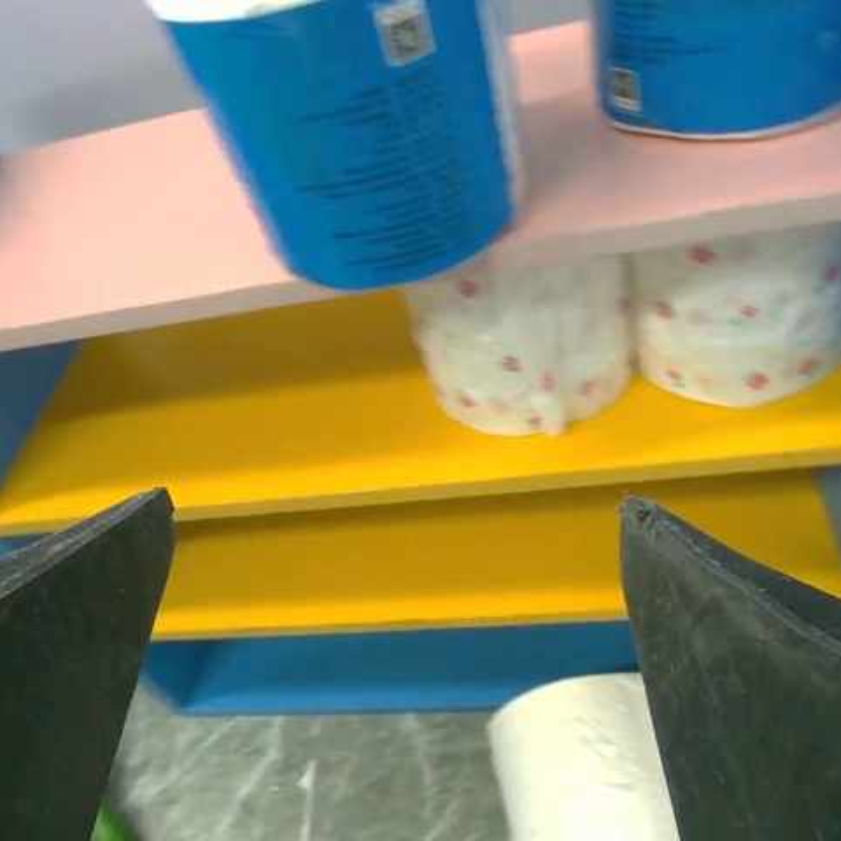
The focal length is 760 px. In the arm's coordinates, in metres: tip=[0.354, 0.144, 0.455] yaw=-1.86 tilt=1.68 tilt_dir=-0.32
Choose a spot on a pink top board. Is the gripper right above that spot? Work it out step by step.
Pink top board: pixel (97, 240)
Going straight down, the gripper lands at: (447, 629)
Gap right in the picture ~ -0.165 m
Gap up in the picture ~ 0.228 m
Picture right, in the arm's axes = (cos(yaw), sin(yaw)) = (cos(-1.86), sin(-1.86)) = (-0.285, -0.958)
Picture up, in the arm's axes = (-sin(yaw), cos(yaw)) = (0.958, -0.285)
Move = gap right * picture right + gap up * picture up = -0.165 * (-0.285, -0.958) + 0.228 * (0.958, -0.285) = (0.265, 0.093) m
New position = tip + move = (0.354, 0.144) + (0.265, 0.093) = (0.619, 0.237) m
Distance to move = sqrt(0.265**2 + 0.093**2) = 0.281 m
Lined up (within 0.02 m)? 0.281 >= 0.02, so no
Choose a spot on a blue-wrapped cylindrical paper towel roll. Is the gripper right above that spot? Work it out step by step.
Blue-wrapped cylindrical paper towel roll: pixel (722, 69)
Going straight down, the gripper lands at: (447, 629)
Gap right in the picture ~ 0.114 m
Gap up in the picture ~ 0.181 m
Picture right, in the arm's axes = (cos(yaw), sin(yaw)) = (cos(-1.86), sin(-1.86)) = (-0.285, -0.958)
Picture up, in the arm's axes = (-sin(yaw), cos(yaw)) = (0.958, -0.285)
Move = gap right * picture right + gap up * picture up = 0.114 * (-0.285, -0.958) + 0.181 * (0.958, -0.285) = (0.141, -0.161) m
New position = tip + move = (0.354, 0.144) + (0.141, -0.161) = (0.495, -0.017) m
Distance to move = sqrt(0.141**2 + (-0.161)**2) = 0.214 m
Lined up (within 0.02 m)? 0.214 >= 0.02, so no
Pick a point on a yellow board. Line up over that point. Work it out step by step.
Yellow board: pixel (267, 412)
Going straight down, the gripper lands at: (447, 629)
Gap right in the picture ~ -0.133 m
Gap up in the picture ~ 0.230 m
Picture right, in the arm's axes = (cos(yaw), sin(yaw)) = (cos(-1.86), sin(-1.86)) = (-0.285, -0.958)
Picture up, in the arm's axes = (-sin(yaw), cos(yaw)) = (0.958, -0.285)
Move = gap right * picture right + gap up * picture up = -0.133 * (-0.285, -0.958) + 0.230 * (0.958, -0.285) = (0.258, 0.062) m
New position = tip + move = (0.354, 0.144) + (0.258, 0.062) = (0.612, 0.206) m
Distance to move = sqrt(0.258**2 + 0.062**2) = 0.265 m
Already lined up (within 0.02 m)? 0.265 >= 0.02, so no
